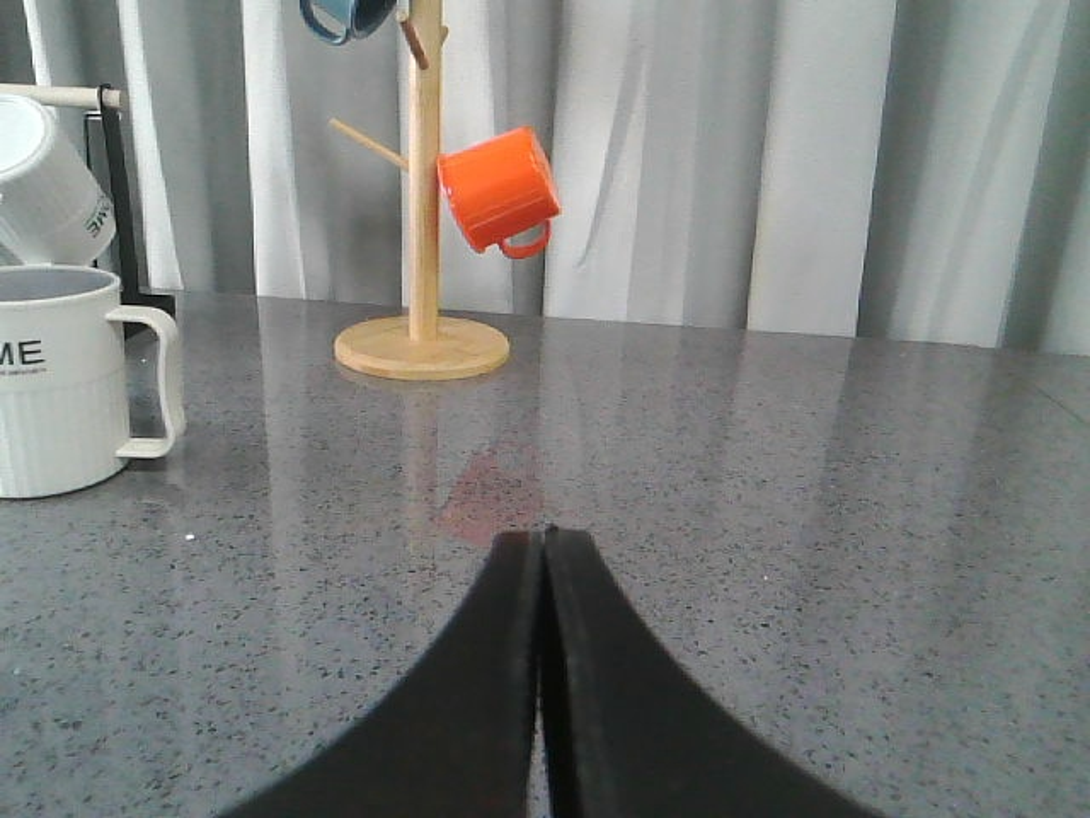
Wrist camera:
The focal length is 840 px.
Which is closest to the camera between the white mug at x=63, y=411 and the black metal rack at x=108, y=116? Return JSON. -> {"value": "white mug"}
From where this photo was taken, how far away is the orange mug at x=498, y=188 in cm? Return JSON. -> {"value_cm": 57.6}
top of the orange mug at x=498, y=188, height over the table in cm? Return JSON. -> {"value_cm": 16.0}
